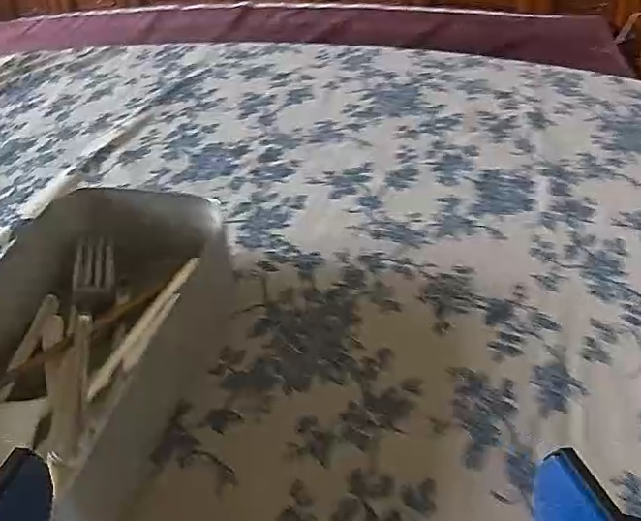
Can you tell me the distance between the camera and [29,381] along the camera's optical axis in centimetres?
29.7

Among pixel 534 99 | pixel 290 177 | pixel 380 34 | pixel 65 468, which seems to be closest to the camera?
pixel 65 468

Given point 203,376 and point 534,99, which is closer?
point 203,376

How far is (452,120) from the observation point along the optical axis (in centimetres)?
52.0

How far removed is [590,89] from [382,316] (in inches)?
16.25

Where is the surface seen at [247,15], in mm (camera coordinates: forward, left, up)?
(1162, 147, 511)

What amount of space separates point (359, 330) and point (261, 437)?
0.279ft

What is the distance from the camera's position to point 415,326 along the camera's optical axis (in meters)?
0.330

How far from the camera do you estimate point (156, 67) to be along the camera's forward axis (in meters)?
0.664

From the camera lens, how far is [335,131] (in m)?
0.508

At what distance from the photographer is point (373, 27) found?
41.69 inches

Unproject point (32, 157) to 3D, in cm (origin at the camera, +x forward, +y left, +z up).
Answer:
(51.4, 27.1, 10.1)

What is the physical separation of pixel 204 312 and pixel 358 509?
131 mm

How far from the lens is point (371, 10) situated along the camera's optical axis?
1139 mm

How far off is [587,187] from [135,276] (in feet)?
1.114

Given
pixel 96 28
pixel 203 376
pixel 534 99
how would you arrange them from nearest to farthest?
pixel 203 376 → pixel 534 99 → pixel 96 28

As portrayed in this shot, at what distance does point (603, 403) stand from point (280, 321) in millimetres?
184

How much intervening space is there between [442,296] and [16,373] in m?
0.248

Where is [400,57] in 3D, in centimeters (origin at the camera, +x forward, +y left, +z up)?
(64.2, -9.1, 22.8)

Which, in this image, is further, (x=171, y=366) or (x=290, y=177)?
(x=290, y=177)

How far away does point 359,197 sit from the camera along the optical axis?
429mm

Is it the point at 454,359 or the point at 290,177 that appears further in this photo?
the point at 290,177

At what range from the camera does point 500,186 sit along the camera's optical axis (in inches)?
17.11
